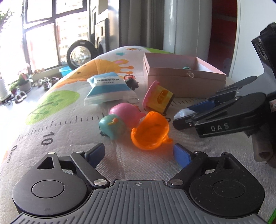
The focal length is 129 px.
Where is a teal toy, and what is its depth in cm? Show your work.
Location: (112, 126)
Edge pixels: (103, 117), (119, 136)
Apparent span = sqrt((119 - 103)^2 + (136 - 117)^2) = 25 px
Actual span ≈ 3.5 cm
Depth = focal length * actual span / apparent span = 129 * 3.5 / 25 = 18.1 cm
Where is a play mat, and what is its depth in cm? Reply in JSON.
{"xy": [60, 131], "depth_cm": 18.4}
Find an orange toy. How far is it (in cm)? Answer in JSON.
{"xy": [150, 132], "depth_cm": 16.6}
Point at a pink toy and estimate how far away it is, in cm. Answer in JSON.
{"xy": [125, 113], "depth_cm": 18.6}
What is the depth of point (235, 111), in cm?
9.7
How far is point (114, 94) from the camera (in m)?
0.244
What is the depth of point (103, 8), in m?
1.198
